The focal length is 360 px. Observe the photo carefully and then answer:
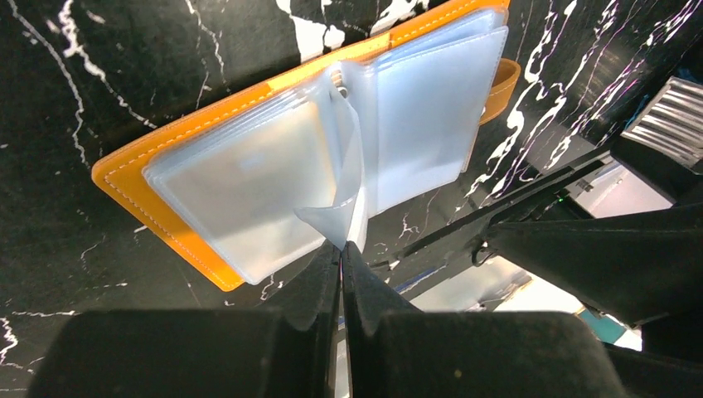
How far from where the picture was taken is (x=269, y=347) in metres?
0.032

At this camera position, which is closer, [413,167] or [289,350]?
[289,350]

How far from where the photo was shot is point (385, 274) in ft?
1.042

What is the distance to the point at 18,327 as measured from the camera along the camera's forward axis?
0.434 feet

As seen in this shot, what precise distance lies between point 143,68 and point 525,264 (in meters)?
0.165

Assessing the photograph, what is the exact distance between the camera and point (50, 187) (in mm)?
101

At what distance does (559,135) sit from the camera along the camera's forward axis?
0.974 ft

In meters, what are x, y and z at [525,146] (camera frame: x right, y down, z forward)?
(0.139, -0.043, 0.274)

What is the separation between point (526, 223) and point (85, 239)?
0.173 meters

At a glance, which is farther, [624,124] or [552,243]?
[624,124]

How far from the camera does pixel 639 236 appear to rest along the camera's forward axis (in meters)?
0.130

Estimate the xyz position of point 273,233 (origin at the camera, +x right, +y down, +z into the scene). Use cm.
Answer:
(-3.1, 1.3, 15.7)

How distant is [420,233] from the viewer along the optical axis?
0.286 metres

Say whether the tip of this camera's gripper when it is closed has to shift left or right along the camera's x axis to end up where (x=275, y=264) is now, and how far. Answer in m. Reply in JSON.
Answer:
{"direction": "left", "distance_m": 0.031}

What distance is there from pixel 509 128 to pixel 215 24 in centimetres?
20.1

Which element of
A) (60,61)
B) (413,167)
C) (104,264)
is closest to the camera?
(60,61)

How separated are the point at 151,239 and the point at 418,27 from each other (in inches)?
4.95

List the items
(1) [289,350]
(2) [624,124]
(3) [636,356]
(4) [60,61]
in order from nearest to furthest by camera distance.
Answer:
(1) [289,350] → (4) [60,61] → (3) [636,356] → (2) [624,124]

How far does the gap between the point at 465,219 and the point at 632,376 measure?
225 millimetres

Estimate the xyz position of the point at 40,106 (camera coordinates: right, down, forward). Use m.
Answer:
(-0.074, -0.023, 0.086)

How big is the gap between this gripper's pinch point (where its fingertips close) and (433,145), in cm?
6.7

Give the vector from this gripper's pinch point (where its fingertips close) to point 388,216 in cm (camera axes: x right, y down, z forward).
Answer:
(3.0, -0.9, 8.3)

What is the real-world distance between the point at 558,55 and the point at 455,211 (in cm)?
13.5

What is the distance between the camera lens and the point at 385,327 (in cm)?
3.3

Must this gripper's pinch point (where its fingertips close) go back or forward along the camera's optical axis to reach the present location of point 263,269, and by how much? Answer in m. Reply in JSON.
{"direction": "forward", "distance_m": 0.020}

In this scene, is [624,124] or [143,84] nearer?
[143,84]

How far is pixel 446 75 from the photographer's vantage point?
0.139 meters
